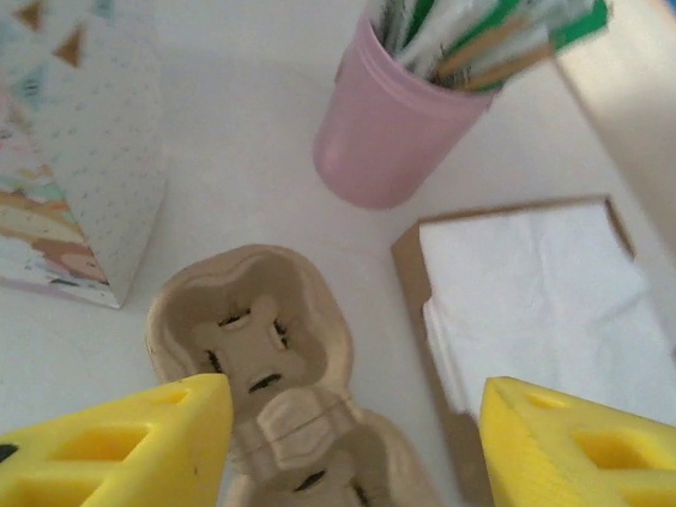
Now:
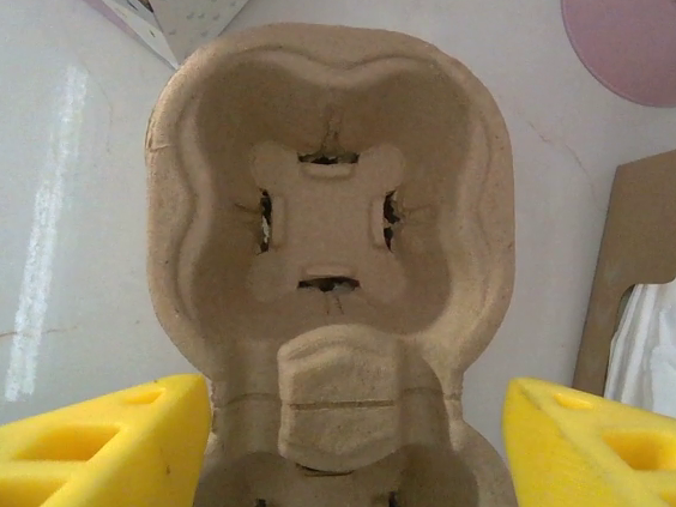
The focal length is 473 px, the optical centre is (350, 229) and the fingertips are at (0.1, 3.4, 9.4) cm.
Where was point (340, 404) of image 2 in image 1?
[298, 428]
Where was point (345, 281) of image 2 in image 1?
[273, 377]
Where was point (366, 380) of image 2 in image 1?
[305, 410]
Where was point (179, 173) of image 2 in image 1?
[172, 357]
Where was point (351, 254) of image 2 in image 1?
[269, 361]
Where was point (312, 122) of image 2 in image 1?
[221, 304]
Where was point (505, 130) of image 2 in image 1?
[313, 266]
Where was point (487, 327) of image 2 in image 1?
[348, 357]
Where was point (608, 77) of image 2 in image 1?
[362, 203]
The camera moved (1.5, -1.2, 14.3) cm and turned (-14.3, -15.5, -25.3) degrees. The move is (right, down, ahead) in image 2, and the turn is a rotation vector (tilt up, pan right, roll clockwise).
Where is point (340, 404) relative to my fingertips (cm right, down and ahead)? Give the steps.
Match in image 1: (298, 428)
Lens distortion: small
With the camera's turn undone = (298, 428) rotated by (14.3, 15.5, 25.3) degrees = (373, 291)
Parallax in y = 291 − 404 = -113 px
Pixels from centre = 291 − 229 = 62 px
Depth = (focal length × move down − pixels from centre × move ahead) / parallax = (473 × (-1.2) − 62 × 14.3) / (-113) = (-567.6 − 886.6) / (-113) = -1454.2 / (-113) = 12.9 cm
Right of the camera = (x − centre x) × depth / focal length = (340 − 350) × 12.9 / 473 = -0.3 cm
Down from the camera = (y − centre y) × depth / focal length = (404 − 229) × 12.9 / 473 = 4.8 cm
From the fingertips = (right, down, depth) − fingertips = (-0.3, 4.8, 12.9) − (0.1, 3.4, 9.4) = (-0.4, 1.4, 3.5) cm
Would the fingertips close on that exact spot? no
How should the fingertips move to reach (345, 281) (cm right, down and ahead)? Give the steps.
Match in image 1: (273, 377)
Lens distortion: small
With the camera's turn undone = (273, 377) rotated by (14.3, 15.5, 25.3) degrees = (371, 239)
Parallax in y = 239 − 281 = -42 px
Pixels from centre = 239 − 229 = 10 px
Depth = (focal length × move down − pixels from centre × move ahead) / parallax = (473 × (-1.2) − 10 × 14.3) / (-42) = (-567.6 − 143) / (-42) = -710.6 / (-42) = 16.9 cm
Right of the camera = (x − centre x) × depth / focal length = (345 − 350) × 16.9 / 473 = -0.2 cm
Down from the camera = (y − centre y) × depth / focal length = (281 − 229) × 16.9 / 473 = 1.9 cm
From the fingertips = (right, down, depth) − fingertips = (-0.2, 1.9, 16.9) − (0.1, 3.4, 9.4) = (-0.3, -1.5, 7.5) cm
Would the fingertips close on that exact spot? no
